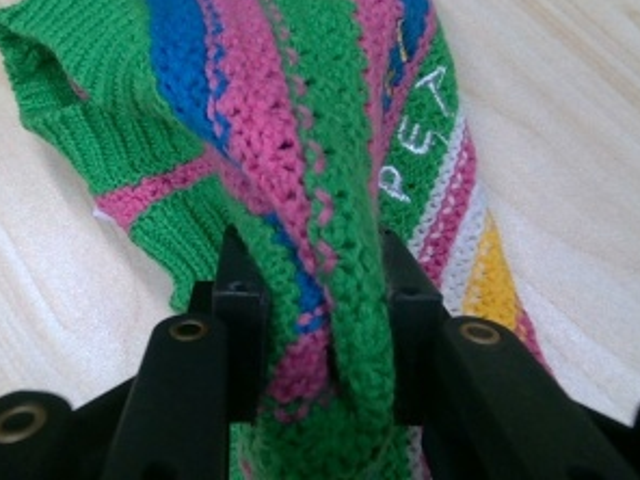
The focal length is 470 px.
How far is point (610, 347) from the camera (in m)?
0.123
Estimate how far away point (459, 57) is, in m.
0.144
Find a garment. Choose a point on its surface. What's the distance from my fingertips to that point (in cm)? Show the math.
Where the fingertips would meet: pixel (296, 247), depth: about 11.2 cm
Garment: pixel (234, 85), depth: about 8.1 cm
Ahead = object depth - fingertip depth = 8.1 - 11.2 = -3.1 cm
Right of the fingertips: about -1.3 cm
Down from the fingertips: about -3.0 cm
Distance = sqrt(ahead^2 + right^2 + down^2) = sqrt((-3.1)^2 + (-1.3)^2 + (-3.0)^2) = 4.5 cm
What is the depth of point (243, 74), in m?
0.082
